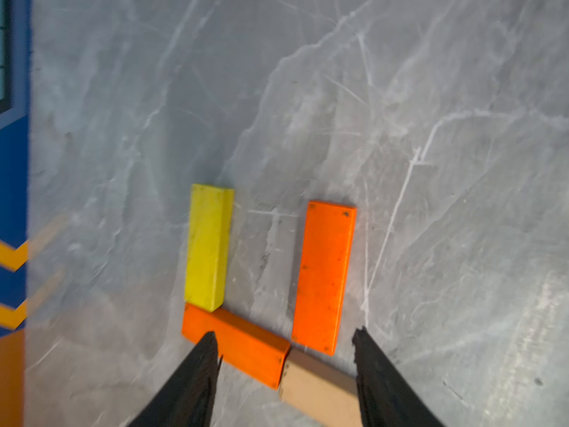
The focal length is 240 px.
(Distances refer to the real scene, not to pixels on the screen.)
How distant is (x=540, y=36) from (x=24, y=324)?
23.71 inches

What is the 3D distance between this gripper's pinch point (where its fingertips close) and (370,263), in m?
0.081

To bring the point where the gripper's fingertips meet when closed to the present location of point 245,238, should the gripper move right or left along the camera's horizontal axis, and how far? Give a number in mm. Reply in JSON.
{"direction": "left", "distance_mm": 32}

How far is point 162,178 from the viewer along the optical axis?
216mm

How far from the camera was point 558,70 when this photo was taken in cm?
11.1

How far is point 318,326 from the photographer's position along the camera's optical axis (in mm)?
156

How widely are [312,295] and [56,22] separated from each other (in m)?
0.364

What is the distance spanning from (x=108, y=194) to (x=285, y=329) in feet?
0.705

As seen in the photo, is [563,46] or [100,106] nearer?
[563,46]

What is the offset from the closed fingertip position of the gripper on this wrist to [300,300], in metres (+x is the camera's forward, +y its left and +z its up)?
(0.064, -0.009, -0.005)

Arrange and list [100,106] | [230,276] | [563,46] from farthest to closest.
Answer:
[100,106] > [230,276] > [563,46]

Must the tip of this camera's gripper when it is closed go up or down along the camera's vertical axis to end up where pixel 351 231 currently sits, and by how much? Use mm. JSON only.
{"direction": "up", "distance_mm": 39}

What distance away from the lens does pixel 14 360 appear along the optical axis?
35.6 centimetres

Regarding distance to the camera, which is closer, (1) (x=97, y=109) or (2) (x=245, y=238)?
(2) (x=245, y=238)

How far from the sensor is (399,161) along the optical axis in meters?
0.141

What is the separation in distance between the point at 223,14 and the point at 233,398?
0.288 m

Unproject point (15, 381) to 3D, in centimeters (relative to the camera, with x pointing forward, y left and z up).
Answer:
(36.3, 39.9, -23.2)

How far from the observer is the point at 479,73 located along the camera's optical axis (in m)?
0.122

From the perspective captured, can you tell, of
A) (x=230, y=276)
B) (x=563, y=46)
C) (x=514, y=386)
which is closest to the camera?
(x=563, y=46)

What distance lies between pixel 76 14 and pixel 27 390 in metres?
0.476

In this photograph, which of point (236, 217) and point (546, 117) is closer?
point (546, 117)

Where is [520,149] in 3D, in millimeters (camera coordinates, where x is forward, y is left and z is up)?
(120, -120, 30)

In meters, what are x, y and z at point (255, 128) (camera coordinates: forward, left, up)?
(0.175, 0.021, 0.058)

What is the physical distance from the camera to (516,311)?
128 mm

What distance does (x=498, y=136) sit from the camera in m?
0.122

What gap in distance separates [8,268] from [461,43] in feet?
1.717

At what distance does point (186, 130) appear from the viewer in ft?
0.655
